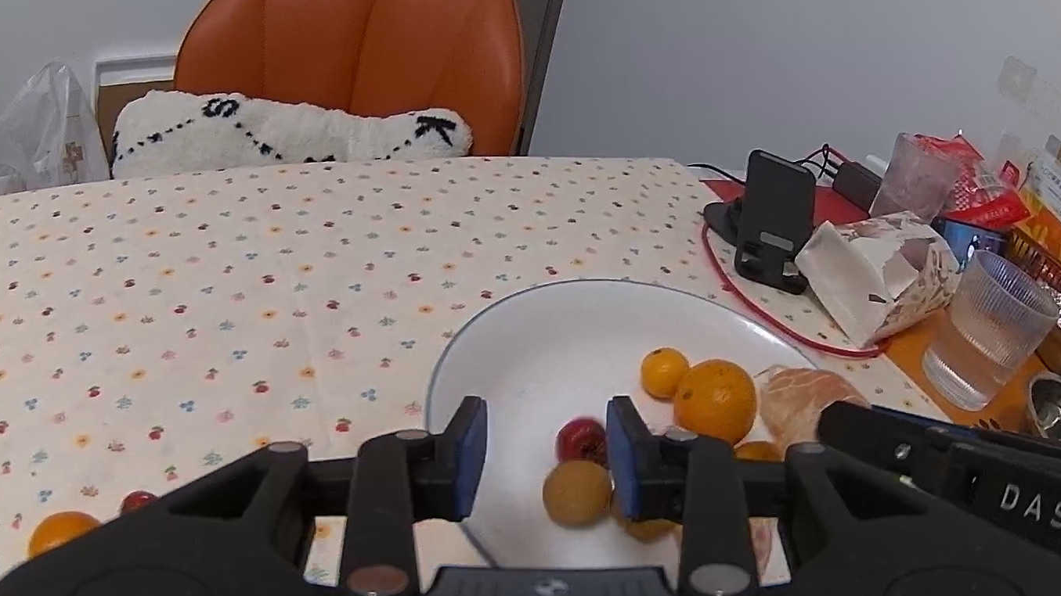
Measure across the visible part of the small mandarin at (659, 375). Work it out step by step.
Actual span ≈ 2.7 cm
Edge pixels: (649, 395), (674, 348)
Span in the image = sqrt((674 - 649)^2 + (395 - 348)^2) = 53 px
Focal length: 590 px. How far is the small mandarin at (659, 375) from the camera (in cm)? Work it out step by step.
Depth = focal length * actual span / span in the image = 590 * 2.7 / 53 = 30.1 cm
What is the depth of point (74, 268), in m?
0.274
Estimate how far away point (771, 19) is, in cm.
102.9
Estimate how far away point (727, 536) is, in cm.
7.0
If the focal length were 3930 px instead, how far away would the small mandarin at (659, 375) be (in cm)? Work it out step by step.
Depth = focal length * actual span / span in the image = 3930 * 2.7 / 53 = 200.2 cm
